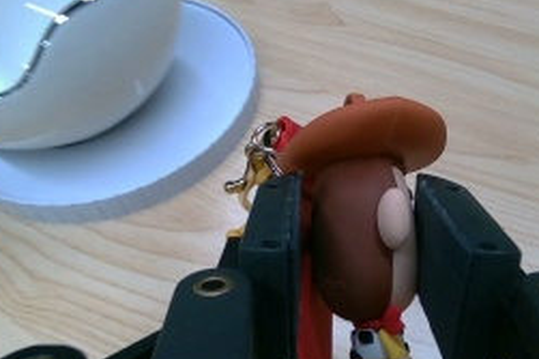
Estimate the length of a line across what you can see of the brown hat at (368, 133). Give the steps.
Physical size ≈ 3.2 cm
Endpoints: (296, 135), (444, 131)
Size in pixels = √((444 - 296)² + (135 - 131)²) = 148 px
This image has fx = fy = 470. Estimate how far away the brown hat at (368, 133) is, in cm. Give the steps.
Depth = focal length × physical size / size in pixels = 470 × 3.2 / 148 = 10.2 cm
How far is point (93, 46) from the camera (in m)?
0.17
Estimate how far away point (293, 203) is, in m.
0.09
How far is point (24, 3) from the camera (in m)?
0.25
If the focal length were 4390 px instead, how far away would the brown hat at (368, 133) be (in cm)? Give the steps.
Depth = focal length × physical size / size in pixels = 4390 × 3.2 / 148 = 94.9 cm
